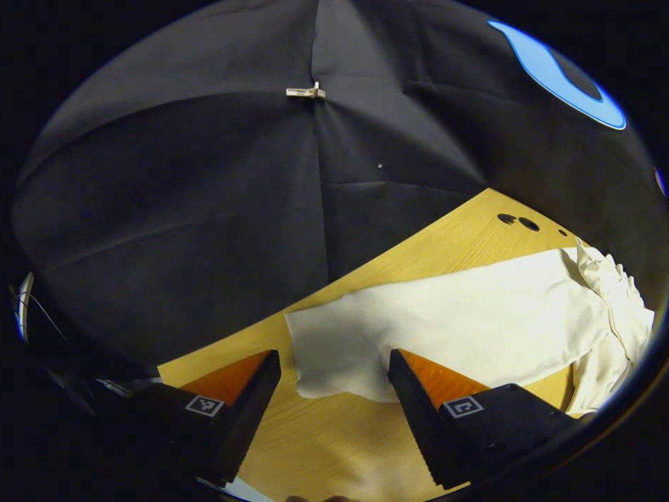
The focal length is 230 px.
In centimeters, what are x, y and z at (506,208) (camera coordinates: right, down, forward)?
(40.7, -11.9, 40.6)

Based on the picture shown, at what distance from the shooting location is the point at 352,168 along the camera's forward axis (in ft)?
1.85

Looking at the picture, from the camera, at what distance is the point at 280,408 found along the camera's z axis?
0.12 meters

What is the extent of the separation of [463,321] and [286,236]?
1.696 feet

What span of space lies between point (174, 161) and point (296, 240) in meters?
0.41

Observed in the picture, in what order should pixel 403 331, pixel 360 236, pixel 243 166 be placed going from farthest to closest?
pixel 360 236
pixel 243 166
pixel 403 331

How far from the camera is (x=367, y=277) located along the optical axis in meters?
0.24

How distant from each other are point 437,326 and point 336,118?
568 mm

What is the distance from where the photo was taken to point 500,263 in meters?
0.24

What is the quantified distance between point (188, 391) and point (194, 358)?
100mm

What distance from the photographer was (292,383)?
5.64 inches

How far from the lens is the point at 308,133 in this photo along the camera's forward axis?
491 millimetres

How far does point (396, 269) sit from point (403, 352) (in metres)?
0.13

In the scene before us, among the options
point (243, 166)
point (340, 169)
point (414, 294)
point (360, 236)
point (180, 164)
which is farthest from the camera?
point (360, 236)

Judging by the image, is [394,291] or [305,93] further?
[305,93]

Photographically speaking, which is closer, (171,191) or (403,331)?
(403,331)

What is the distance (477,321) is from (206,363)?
252 mm

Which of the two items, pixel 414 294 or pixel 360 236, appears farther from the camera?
pixel 360 236

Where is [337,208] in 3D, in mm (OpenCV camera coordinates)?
(9, -135, 617)

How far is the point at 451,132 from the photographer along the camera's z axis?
17.92 inches

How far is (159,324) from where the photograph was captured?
510mm

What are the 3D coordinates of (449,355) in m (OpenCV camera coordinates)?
(0.096, 0.099, 0.150)

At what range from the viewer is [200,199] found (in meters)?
0.45
